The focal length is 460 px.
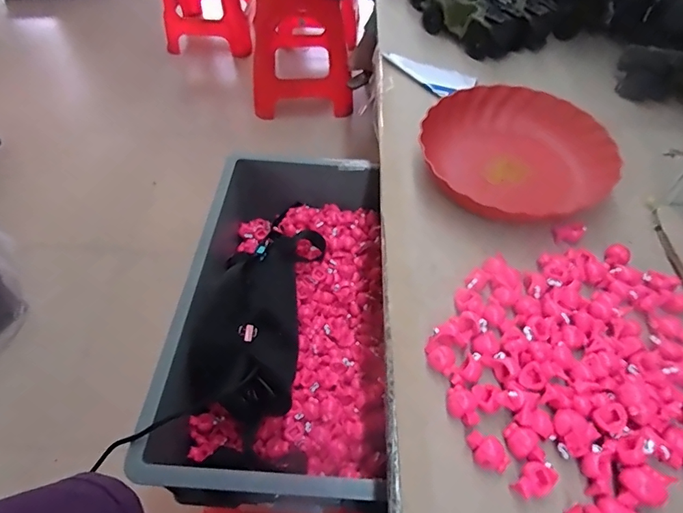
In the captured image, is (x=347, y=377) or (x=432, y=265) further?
(x=347, y=377)

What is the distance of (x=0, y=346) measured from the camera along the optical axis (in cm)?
118.2

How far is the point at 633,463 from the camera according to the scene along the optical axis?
370mm

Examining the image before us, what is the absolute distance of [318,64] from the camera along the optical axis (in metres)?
2.19

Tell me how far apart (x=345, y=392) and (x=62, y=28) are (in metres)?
2.58

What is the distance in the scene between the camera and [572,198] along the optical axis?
0.58 metres

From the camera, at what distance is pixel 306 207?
0.81m

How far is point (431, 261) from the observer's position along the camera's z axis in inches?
20.90

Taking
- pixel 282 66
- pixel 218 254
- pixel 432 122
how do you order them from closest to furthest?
pixel 432 122
pixel 218 254
pixel 282 66

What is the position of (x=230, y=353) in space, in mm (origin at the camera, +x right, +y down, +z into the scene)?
(-133, 116, 547)

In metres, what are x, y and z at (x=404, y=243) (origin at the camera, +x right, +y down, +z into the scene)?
(0.076, -0.015, 0.548)

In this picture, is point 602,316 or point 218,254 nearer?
point 602,316

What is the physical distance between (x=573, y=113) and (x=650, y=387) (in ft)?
1.21

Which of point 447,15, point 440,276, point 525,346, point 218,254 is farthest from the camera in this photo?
point 447,15

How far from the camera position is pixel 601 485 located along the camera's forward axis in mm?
371

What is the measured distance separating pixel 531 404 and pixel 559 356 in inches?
2.40

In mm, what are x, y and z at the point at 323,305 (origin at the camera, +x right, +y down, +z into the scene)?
(-28, 77, 715)

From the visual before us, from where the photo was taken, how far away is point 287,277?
65.4 cm

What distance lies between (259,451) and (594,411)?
1.244ft

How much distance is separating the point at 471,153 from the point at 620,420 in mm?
389

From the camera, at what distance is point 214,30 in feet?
7.13

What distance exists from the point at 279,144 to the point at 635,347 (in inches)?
68.32

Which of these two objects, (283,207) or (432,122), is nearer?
(432,122)
